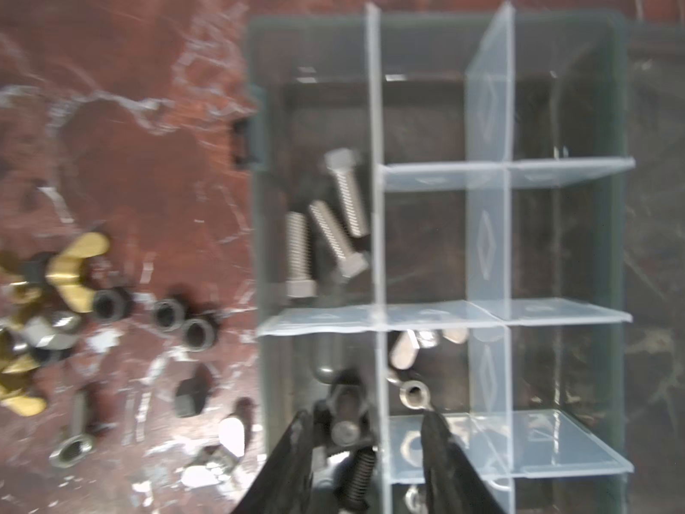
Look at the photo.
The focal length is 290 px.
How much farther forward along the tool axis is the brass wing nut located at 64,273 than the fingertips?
9.2 cm

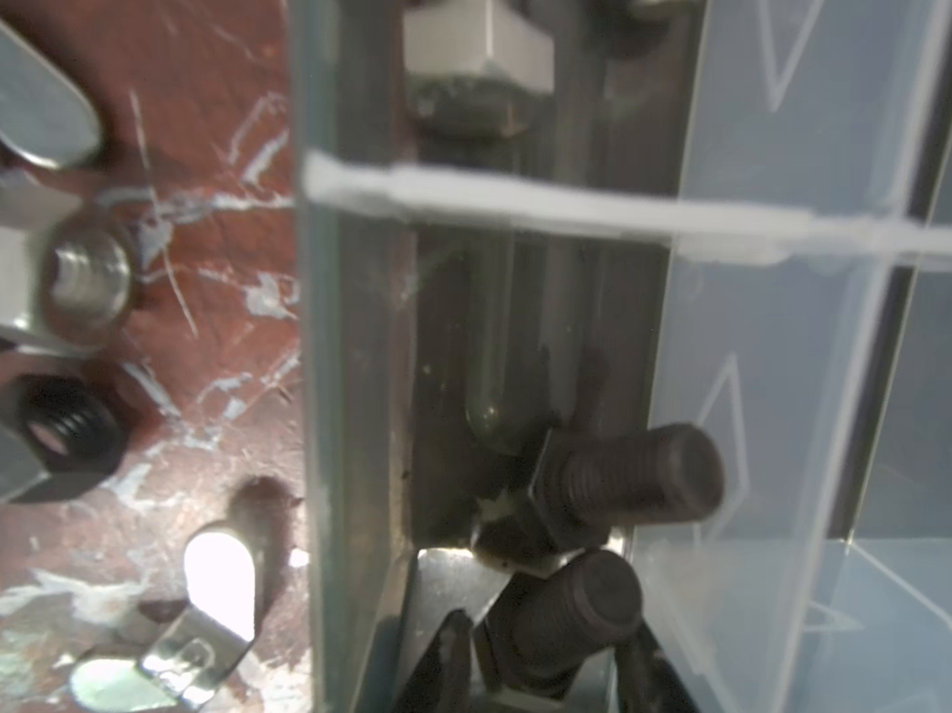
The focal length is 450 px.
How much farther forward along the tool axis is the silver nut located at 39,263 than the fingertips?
0.7 cm

